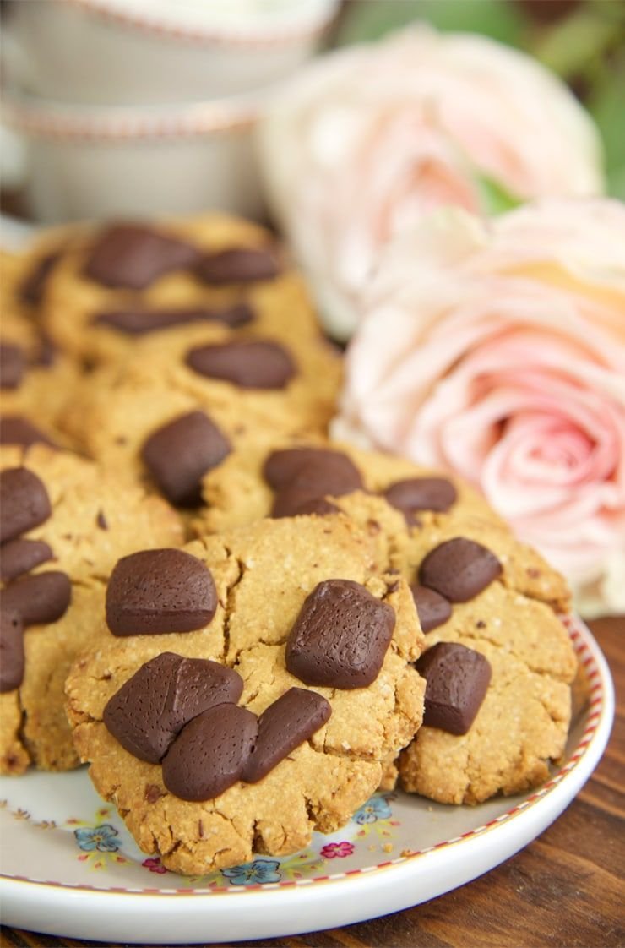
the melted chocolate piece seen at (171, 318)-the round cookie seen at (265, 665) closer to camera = The round cookie.
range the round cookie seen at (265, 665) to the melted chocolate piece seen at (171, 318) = 159 mm.
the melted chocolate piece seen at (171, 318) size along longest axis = 44 mm.
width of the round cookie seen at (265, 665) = 68 mm.
